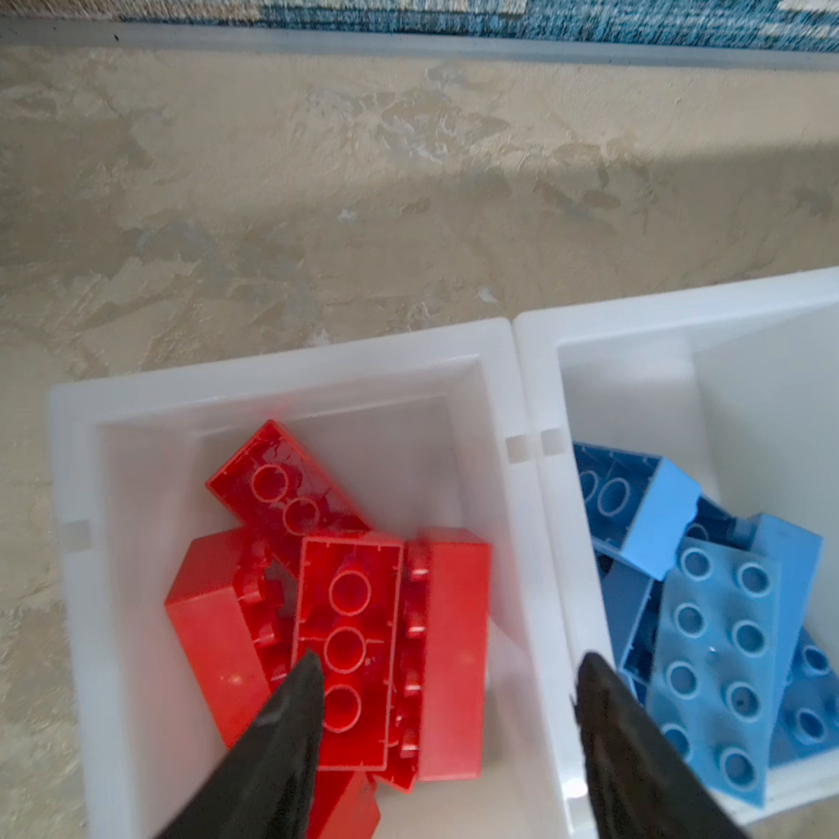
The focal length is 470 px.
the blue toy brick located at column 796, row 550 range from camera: 15.4 cm
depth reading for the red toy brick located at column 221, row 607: 13.8 cm
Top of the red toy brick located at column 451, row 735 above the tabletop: 6.1 cm
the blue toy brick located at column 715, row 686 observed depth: 13.8 cm
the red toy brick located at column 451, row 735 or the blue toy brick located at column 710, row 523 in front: the red toy brick
